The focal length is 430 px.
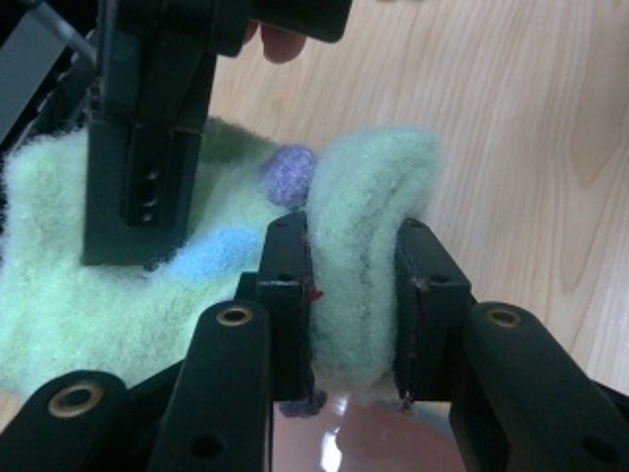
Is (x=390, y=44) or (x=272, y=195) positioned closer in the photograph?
(x=272, y=195)

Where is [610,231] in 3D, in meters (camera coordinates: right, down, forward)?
(0.144, -0.002, 0.210)

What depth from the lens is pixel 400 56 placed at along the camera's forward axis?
12.50 inches

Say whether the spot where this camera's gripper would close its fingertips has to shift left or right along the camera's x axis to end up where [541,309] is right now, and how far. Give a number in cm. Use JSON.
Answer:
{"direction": "right", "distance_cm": 10.2}

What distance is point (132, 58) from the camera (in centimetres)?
7.9

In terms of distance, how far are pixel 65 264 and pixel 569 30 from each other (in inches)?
11.97

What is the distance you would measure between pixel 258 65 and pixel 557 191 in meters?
0.271

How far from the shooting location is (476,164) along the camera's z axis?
0.833 feet

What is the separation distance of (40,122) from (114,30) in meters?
2.160

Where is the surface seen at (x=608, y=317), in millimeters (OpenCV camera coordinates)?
(133, 37, 195)

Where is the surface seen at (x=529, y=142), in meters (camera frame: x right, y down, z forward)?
(0.123, -0.053, 0.246)

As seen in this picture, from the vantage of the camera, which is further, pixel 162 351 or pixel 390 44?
pixel 390 44

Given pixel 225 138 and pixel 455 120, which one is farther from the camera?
pixel 455 120

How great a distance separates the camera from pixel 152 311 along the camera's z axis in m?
0.112

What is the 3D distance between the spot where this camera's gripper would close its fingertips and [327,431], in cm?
14.2

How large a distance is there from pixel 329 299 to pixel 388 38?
0.304 m

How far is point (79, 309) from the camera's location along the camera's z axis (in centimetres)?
11.0

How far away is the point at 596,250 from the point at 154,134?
0.209 m

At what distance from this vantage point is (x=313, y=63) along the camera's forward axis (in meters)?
0.354

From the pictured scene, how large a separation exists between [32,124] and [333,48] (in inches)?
76.77

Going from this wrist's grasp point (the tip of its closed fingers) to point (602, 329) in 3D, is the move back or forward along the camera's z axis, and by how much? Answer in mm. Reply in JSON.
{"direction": "forward", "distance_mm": 80}

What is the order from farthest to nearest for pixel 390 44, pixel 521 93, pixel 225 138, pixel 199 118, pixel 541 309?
pixel 390 44 > pixel 521 93 > pixel 541 309 > pixel 225 138 > pixel 199 118

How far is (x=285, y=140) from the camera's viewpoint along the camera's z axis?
0.328 metres

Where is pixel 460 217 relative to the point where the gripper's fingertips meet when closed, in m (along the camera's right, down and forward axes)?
(0.076, -0.018, 0.130)

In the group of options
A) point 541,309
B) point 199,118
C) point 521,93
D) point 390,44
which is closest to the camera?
point 199,118

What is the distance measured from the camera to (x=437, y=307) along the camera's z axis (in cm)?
6.8

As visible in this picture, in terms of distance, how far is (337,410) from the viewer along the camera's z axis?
0.222 meters
